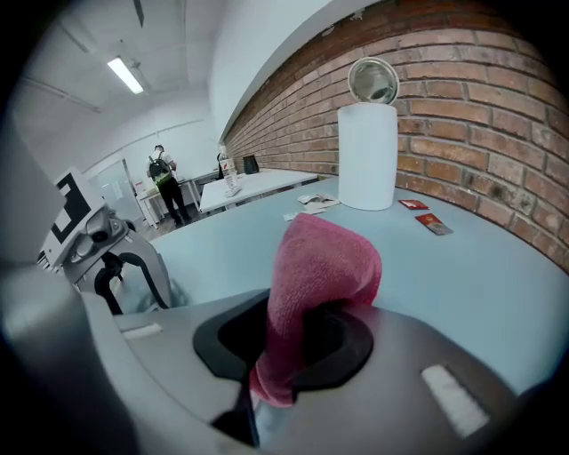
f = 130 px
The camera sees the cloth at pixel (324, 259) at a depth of 8.5 centimetres.
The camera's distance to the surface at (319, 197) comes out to 33.3 centimetres.
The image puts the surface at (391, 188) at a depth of 24.6 centimetres.
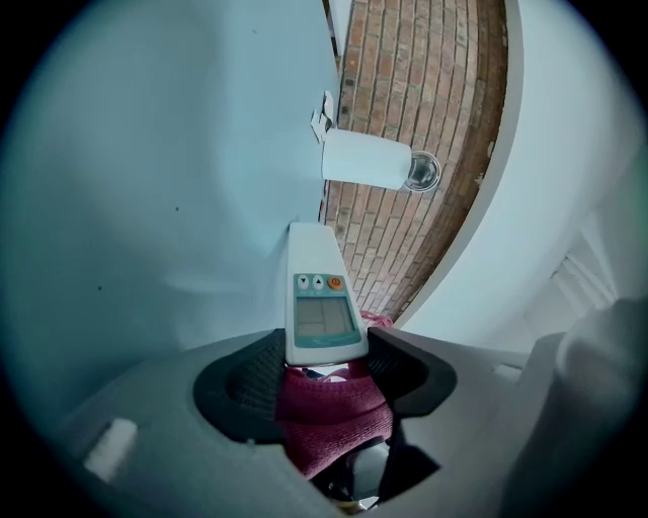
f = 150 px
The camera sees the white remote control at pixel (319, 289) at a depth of 11.0 centimetres.
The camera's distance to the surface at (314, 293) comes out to 10.8 centimetres.
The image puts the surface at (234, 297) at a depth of 9.6 centimetres.
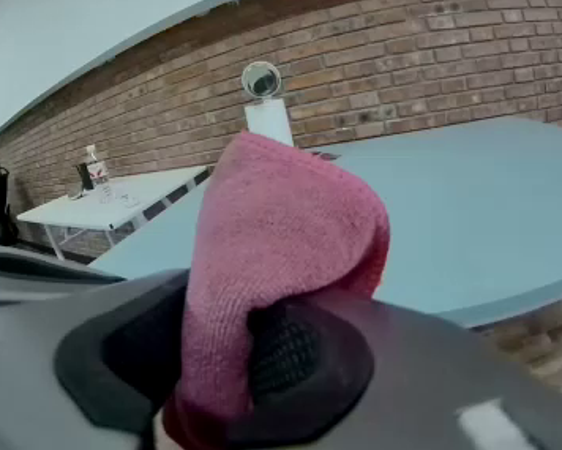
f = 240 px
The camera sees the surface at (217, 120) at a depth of 95.3 centimetres.
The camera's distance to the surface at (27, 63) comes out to 78.8 centimetres.
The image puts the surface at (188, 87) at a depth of 89.4 centimetres.
